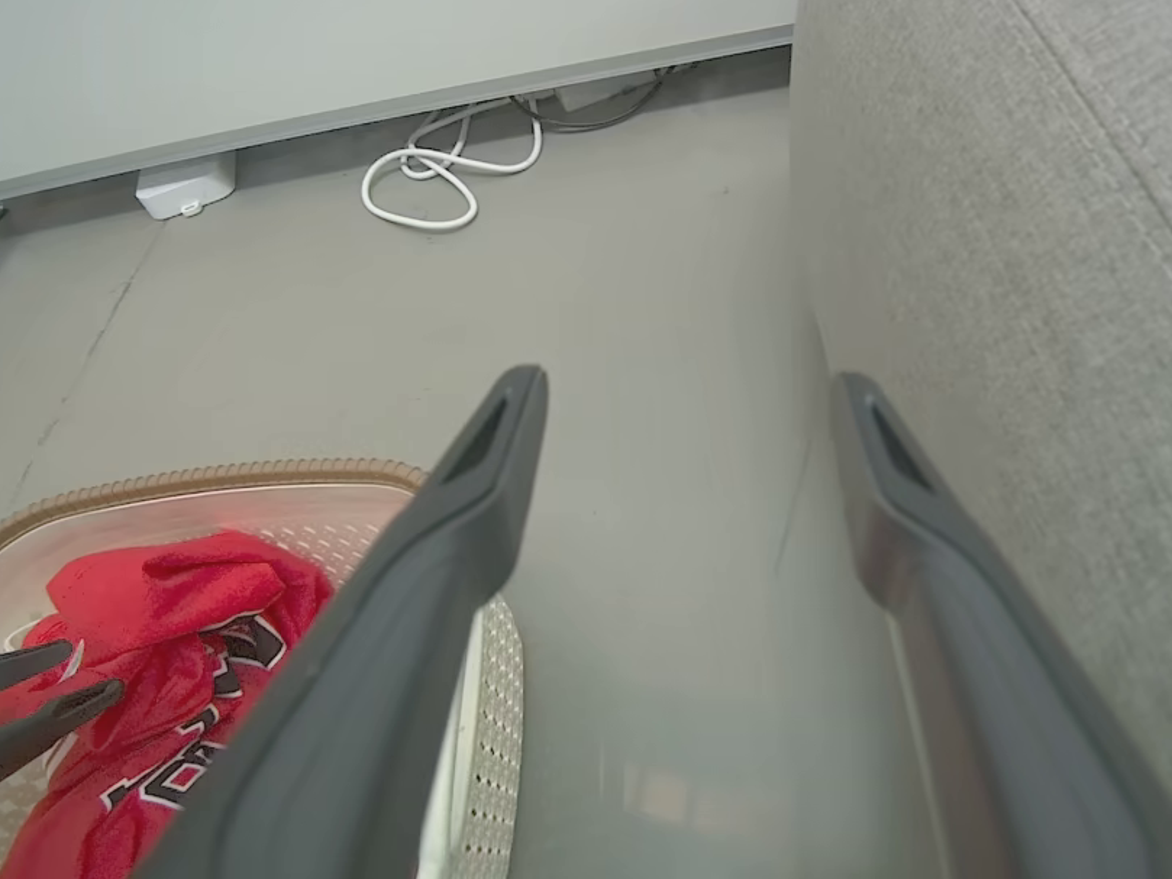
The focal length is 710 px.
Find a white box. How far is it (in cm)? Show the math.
Pixel: (184, 187)
Edges: (136, 198), (234, 179)
Size in the image = √((234 - 136)² + (198 - 179)²) = 100 px
Physical size ≈ 10.0 cm
Depth = focal length · physical size / size in the image = 710 · 10.0 / 100 = 71.0 cm
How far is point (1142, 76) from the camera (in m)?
0.156
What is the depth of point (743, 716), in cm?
39.9
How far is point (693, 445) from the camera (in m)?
0.507
